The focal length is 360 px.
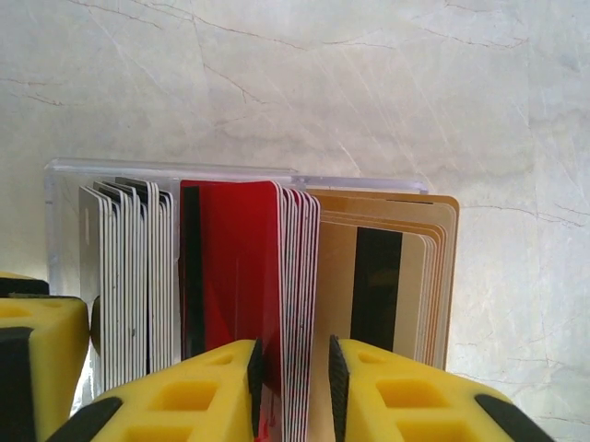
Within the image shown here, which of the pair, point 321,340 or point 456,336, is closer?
point 321,340

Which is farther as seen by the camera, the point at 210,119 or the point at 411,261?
the point at 210,119

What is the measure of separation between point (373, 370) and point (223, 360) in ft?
0.105

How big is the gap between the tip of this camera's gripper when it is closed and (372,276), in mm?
29

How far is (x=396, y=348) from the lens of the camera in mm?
94

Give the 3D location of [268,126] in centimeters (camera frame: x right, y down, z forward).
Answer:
(-0.9, -3.9, 14.9)

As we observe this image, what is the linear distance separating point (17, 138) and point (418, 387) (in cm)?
15.1

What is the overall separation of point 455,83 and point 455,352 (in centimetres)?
13.2

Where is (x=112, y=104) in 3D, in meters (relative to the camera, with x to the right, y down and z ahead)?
(-0.067, -0.044, 0.135)

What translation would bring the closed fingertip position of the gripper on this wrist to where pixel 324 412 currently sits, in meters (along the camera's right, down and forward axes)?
(0.008, 0.018, 0.008)

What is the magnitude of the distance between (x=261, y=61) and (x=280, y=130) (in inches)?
1.11

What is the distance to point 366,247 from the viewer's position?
94mm

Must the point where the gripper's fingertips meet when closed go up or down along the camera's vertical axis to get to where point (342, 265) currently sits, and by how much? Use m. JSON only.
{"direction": "up", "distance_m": 0.024}

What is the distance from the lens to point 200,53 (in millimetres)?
139

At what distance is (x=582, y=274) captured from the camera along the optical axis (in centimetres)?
19.6

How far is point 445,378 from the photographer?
2.69 inches

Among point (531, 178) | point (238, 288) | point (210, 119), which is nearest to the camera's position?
point (238, 288)

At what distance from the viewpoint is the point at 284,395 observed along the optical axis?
0.087 metres

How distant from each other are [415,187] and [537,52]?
0.292 ft

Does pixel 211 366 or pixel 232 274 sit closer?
pixel 211 366

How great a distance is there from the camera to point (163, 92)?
138 millimetres

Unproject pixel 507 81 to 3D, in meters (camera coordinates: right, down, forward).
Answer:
(0.103, -0.067, 0.170)

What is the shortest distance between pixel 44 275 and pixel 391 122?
155 millimetres

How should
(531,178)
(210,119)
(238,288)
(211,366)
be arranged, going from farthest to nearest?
(531,178)
(210,119)
(238,288)
(211,366)

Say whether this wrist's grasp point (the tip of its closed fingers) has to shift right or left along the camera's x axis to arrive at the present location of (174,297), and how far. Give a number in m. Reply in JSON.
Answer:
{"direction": "left", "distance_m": 0.032}

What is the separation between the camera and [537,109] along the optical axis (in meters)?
0.175

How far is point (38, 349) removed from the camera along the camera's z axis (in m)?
0.074
